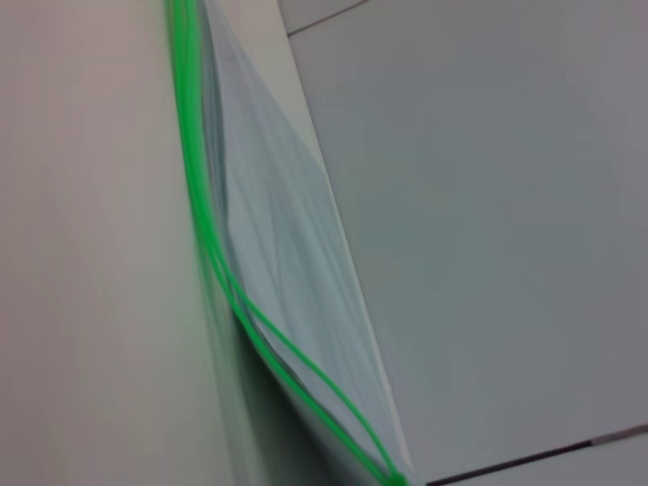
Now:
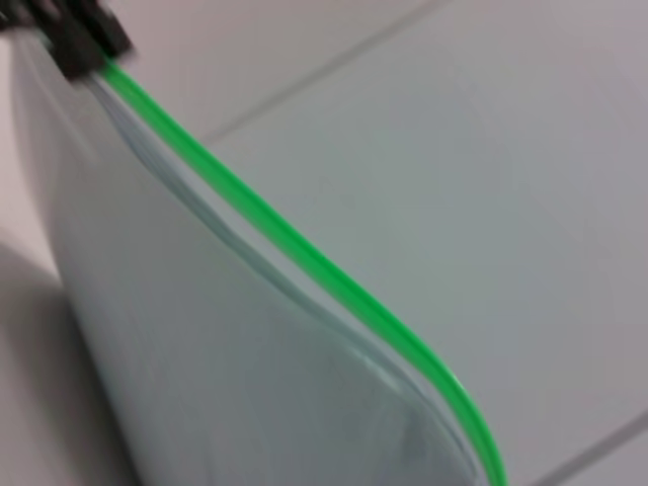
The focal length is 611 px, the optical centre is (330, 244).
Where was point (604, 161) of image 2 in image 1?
out of view
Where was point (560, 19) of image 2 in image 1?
out of view
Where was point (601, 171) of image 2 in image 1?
out of view
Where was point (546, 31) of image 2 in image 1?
out of view
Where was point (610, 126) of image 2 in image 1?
out of view
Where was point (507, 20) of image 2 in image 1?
out of view
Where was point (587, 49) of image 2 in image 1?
out of view
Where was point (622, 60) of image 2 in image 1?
out of view
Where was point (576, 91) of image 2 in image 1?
out of view
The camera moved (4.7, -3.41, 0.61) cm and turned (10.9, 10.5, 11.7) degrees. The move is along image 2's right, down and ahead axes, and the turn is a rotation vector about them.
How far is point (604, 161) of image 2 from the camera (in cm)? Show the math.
Match in image 1: out of view, so can't triangulate
Depth by eye ≈ 47.2 cm
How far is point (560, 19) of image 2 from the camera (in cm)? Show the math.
Match in image 1: out of view, so can't triangulate
Depth by eye ≈ 51.3 cm
